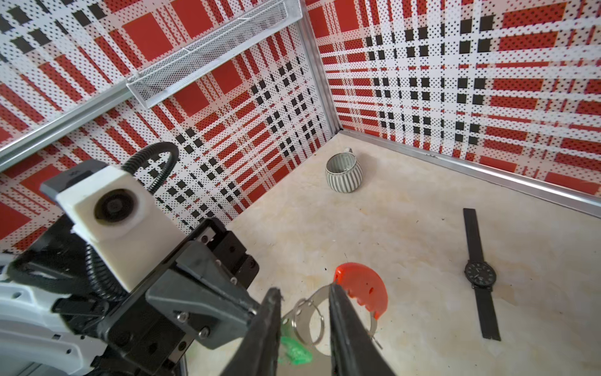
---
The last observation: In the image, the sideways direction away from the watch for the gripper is left.
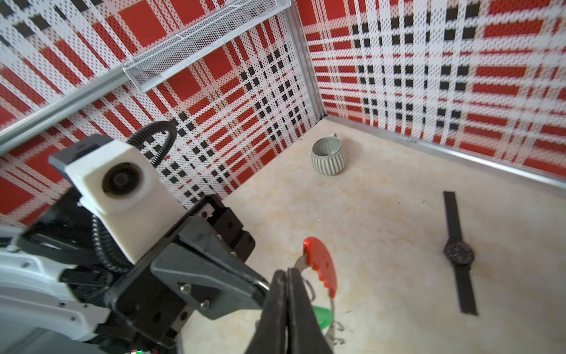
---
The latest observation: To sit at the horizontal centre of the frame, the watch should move left.
